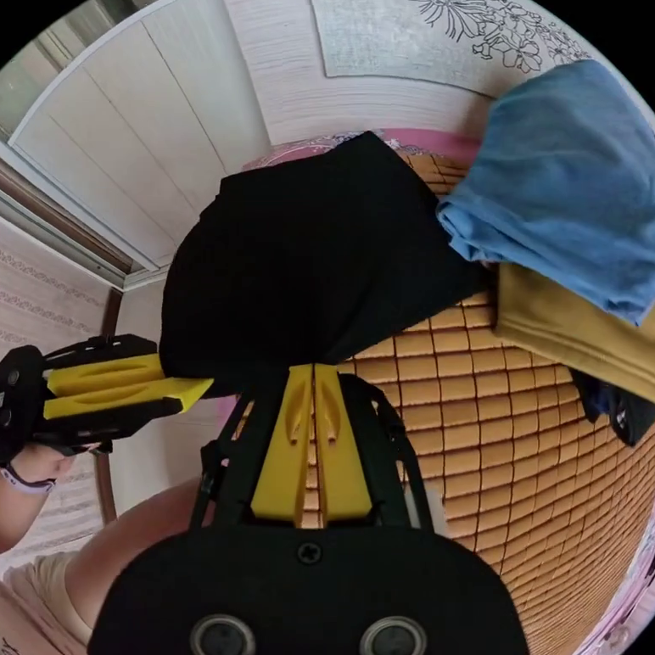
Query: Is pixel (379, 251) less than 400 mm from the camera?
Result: Yes.
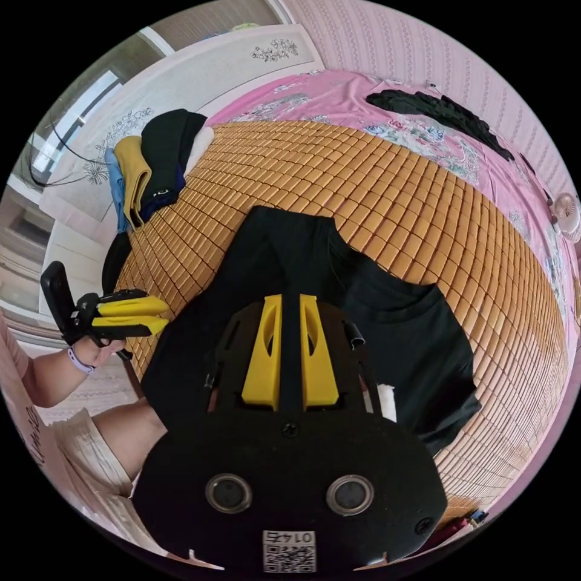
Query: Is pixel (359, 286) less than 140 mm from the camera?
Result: No.
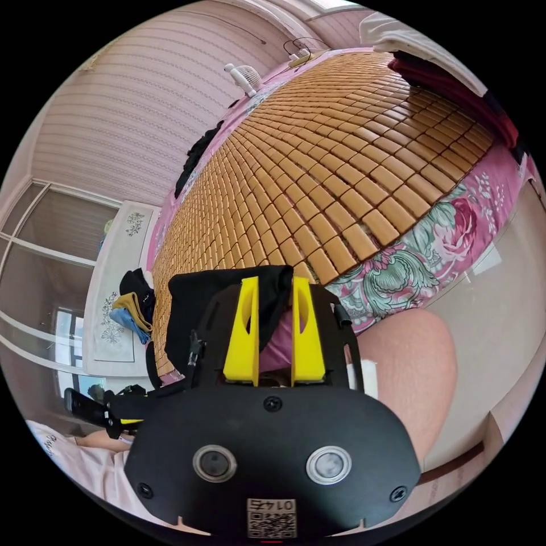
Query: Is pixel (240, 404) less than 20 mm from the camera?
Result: No.
